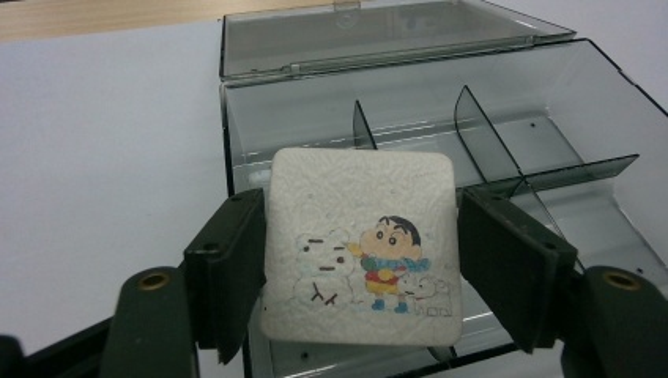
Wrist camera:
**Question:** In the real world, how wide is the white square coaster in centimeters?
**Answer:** Approximately 4.9 cm

